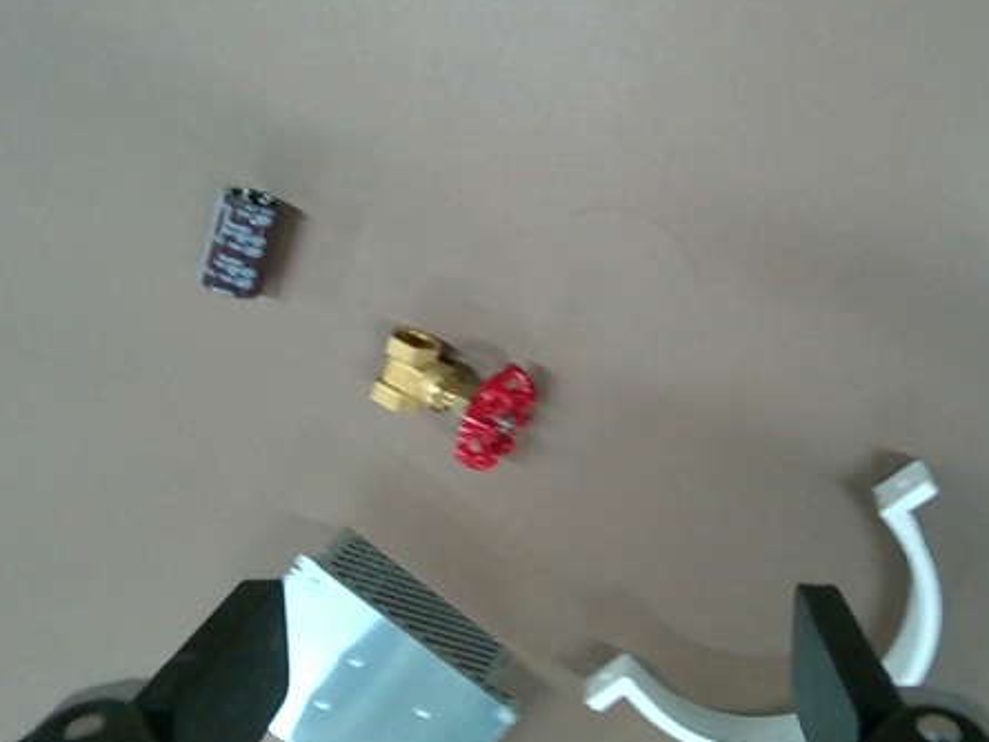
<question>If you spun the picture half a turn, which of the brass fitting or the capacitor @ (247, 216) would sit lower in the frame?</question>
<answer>the capacitor</answer>
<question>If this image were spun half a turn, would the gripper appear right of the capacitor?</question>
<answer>no</answer>
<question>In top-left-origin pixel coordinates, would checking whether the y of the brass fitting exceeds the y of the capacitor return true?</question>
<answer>yes</answer>
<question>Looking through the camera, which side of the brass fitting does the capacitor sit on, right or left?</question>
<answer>left</answer>
